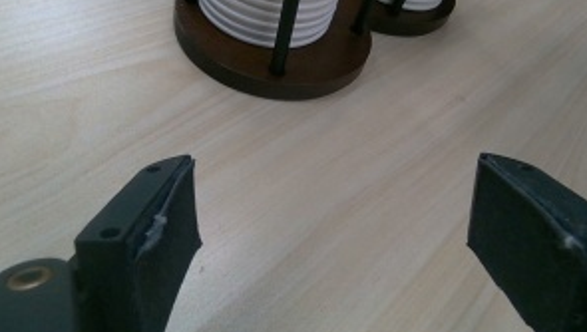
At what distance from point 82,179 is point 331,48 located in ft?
0.44

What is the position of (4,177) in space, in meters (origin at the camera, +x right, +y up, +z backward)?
(-0.102, -0.004, -0.151)

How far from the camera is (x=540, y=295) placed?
0.246 ft

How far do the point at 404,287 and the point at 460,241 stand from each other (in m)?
0.04

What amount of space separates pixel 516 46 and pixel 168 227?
0.972ft

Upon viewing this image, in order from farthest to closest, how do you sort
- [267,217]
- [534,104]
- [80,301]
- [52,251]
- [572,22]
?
[572,22] > [534,104] > [267,217] > [52,251] > [80,301]

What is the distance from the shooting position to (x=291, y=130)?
0.647 ft

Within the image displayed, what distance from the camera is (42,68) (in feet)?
0.60

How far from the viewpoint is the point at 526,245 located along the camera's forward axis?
0.08 metres

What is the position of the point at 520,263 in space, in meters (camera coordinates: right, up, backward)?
(0.042, -0.018, -0.081)

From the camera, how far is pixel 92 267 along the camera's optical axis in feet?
0.21

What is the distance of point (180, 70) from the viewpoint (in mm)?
204

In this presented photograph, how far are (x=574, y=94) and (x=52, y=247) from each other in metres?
0.30

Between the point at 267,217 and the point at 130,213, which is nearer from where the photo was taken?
the point at 130,213

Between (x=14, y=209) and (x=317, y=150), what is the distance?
0.12 meters

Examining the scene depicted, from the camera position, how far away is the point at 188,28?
206 millimetres

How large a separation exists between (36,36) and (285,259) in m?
0.15

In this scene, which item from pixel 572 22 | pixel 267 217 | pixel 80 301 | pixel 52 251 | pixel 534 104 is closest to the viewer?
pixel 80 301

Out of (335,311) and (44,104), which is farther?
(44,104)

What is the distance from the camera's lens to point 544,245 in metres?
0.07

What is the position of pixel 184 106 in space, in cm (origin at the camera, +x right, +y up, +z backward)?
(-4.9, 2.7, -19.1)

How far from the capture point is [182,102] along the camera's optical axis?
7.56 inches

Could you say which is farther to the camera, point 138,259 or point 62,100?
point 62,100
